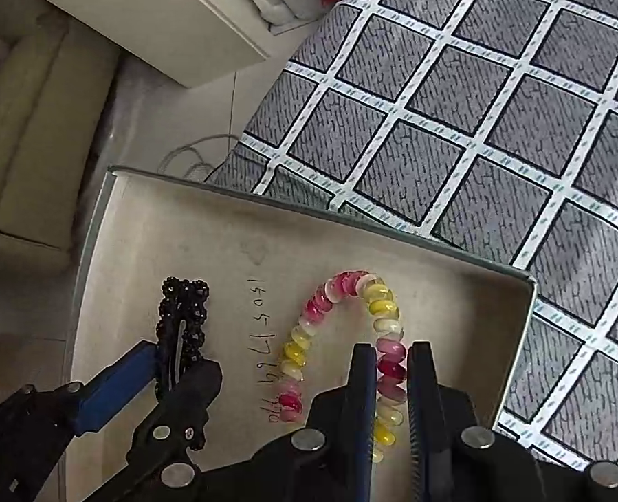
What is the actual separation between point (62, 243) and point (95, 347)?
98.0cm

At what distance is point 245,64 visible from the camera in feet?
3.299

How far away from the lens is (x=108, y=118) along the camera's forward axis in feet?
3.932

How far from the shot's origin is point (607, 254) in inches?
4.97

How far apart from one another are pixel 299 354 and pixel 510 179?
0.356 ft

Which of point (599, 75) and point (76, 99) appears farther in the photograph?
point (76, 99)

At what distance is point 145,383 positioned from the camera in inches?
7.53

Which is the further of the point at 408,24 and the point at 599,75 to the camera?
the point at 408,24

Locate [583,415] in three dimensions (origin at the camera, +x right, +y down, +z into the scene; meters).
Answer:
(0.097, 0.061, 0.122)

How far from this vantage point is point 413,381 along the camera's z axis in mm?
96

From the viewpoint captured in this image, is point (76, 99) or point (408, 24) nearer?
point (408, 24)

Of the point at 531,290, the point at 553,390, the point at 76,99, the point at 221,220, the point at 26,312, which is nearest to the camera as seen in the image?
the point at 531,290

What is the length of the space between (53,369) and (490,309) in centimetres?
158.6

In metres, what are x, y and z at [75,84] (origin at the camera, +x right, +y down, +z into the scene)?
(-0.665, -0.445, 0.976)

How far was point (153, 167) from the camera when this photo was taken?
3.676 feet

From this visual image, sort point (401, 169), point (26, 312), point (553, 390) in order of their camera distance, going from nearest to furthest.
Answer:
point (553, 390) → point (401, 169) → point (26, 312)

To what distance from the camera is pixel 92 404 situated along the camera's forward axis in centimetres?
15.8

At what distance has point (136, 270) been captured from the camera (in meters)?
0.237

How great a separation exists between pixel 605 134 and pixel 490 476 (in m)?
0.139

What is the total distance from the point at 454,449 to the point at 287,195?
0.146 meters

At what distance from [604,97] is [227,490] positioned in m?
0.183

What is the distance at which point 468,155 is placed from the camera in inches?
6.30

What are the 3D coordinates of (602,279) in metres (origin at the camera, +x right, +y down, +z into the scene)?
(0.105, 0.011, 0.126)
